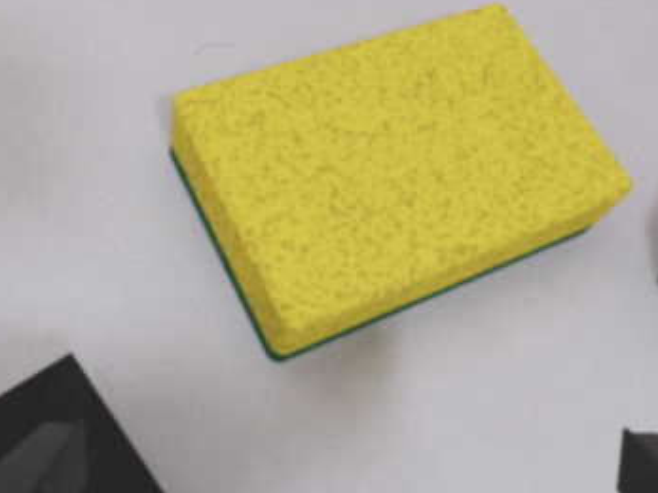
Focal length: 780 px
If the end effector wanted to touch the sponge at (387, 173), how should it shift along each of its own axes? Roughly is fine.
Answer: 0.02 m to the right, then 0.03 m up, then 0.10 m forward
